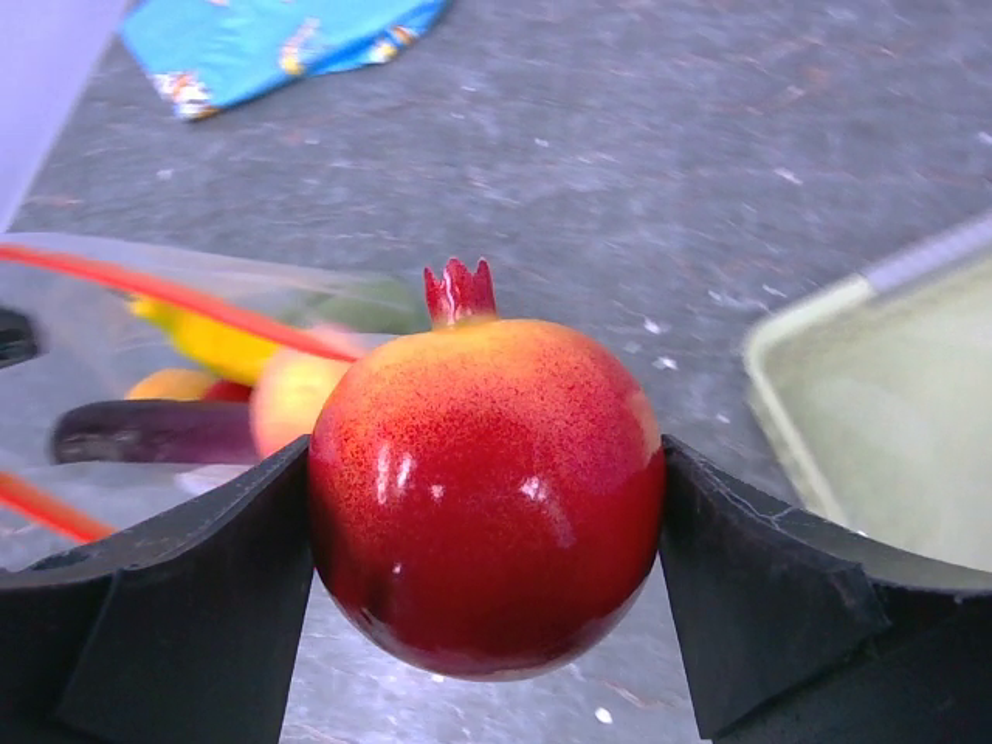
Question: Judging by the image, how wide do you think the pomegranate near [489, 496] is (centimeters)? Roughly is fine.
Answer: Just about 7 cm.

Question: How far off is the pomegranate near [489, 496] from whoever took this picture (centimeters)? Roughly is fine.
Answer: 10 cm from the camera.

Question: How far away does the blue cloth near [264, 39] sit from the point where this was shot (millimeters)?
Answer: It's roughly 513 mm from the lens.

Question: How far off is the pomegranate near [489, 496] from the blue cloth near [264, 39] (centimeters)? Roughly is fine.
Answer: Somewhere around 55 cm.

